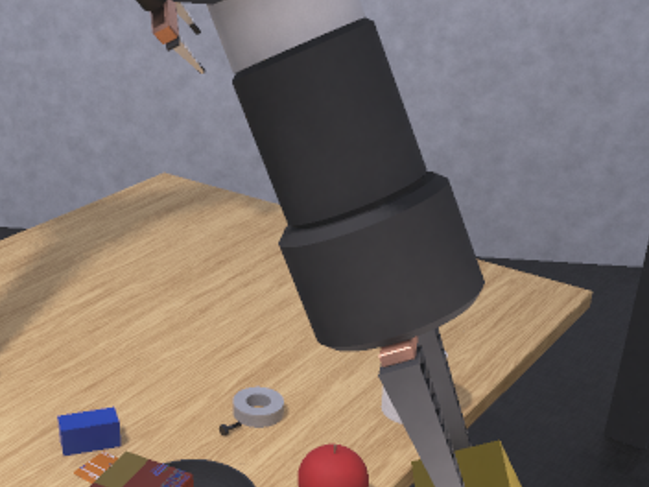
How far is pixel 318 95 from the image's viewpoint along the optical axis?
0.395 meters

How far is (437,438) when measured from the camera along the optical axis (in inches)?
16.24

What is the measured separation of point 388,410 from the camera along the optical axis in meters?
1.191

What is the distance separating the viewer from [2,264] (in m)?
1.547

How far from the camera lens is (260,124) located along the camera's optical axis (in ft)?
1.347

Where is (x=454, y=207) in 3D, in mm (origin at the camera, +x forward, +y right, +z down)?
(424, 55, -15)

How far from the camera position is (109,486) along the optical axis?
75.5 cm

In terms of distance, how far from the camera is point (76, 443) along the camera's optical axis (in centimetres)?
107.7

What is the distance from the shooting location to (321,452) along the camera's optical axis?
3.299ft

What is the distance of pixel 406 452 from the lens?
1130 mm
